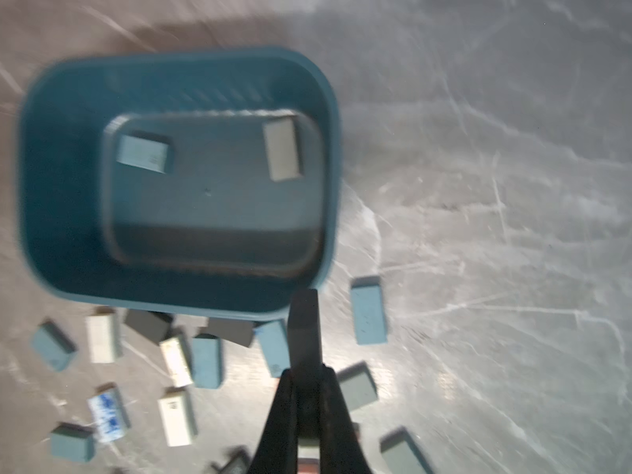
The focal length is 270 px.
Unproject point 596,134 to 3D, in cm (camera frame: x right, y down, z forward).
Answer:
(20.8, -7.1, 20.0)

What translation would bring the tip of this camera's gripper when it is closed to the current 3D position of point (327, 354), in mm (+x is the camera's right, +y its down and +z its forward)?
(11, 48, 141)

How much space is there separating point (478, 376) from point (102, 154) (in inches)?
15.03

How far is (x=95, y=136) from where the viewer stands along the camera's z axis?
241 millimetres

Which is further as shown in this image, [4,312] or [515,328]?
[4,312]

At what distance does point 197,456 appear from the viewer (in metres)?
0.26

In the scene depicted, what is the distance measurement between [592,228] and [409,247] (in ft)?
0.43

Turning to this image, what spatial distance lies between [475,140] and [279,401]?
0.732 feet

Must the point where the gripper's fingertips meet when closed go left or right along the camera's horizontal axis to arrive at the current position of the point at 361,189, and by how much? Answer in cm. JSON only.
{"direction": "right", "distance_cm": 4.0}

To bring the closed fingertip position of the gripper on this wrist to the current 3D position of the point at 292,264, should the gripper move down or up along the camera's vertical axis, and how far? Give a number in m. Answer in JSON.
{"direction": "up", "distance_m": 0.026}

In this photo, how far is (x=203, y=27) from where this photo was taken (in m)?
0.24

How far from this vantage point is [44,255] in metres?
0.21

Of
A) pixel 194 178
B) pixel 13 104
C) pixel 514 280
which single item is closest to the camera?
pixel 514 280

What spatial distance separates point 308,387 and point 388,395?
17.7 centimetres

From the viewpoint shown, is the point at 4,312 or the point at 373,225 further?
the point at 4,312

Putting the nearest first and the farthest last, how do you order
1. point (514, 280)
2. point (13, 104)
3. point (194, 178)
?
point (514, 280) < point (194, 178) < point (13, 104)

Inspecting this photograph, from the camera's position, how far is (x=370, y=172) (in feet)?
0.73

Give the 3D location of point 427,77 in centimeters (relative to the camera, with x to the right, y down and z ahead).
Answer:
(8.9, -12.0, 21.3)

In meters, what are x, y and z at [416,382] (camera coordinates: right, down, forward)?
(0.084, 0.114, 0.229)

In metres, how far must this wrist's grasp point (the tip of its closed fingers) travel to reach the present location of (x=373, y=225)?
0.15

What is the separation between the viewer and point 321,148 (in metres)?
0.22

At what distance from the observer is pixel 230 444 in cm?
25.7

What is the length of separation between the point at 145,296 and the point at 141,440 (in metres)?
0.18

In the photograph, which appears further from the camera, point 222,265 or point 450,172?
point 222,265

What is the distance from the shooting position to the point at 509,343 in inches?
8.54

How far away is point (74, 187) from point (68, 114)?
0.188 feet

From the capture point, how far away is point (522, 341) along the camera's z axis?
215mm
